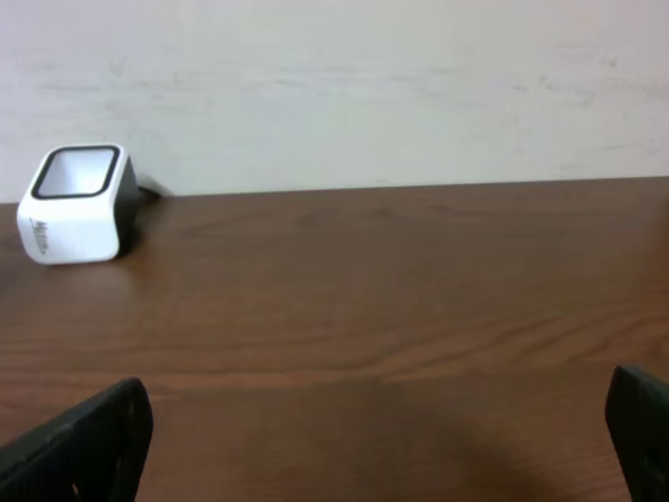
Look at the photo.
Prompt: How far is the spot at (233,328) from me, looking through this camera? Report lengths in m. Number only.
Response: 0.377

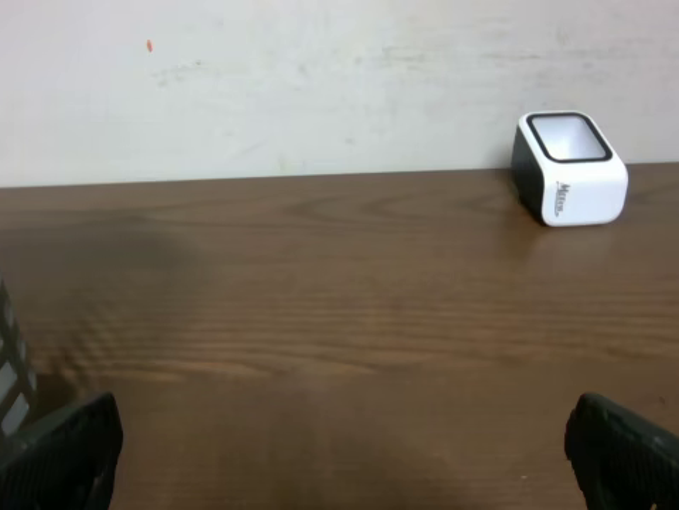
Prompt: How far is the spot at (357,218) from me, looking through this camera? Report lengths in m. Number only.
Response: 0.511

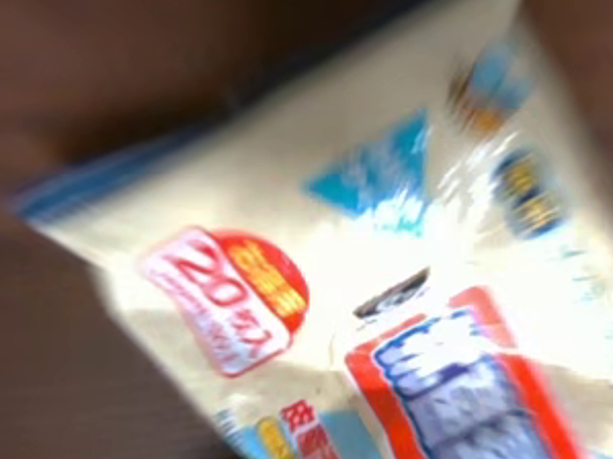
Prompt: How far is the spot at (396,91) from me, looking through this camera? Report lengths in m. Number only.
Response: 0.163

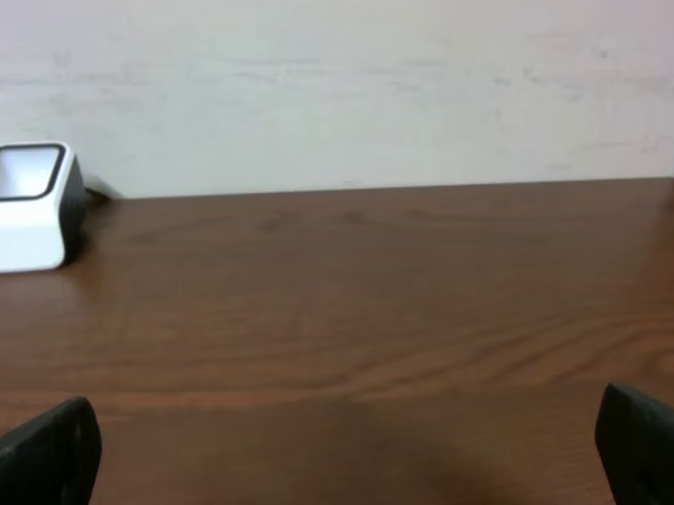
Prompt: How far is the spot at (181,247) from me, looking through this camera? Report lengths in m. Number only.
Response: 0.493

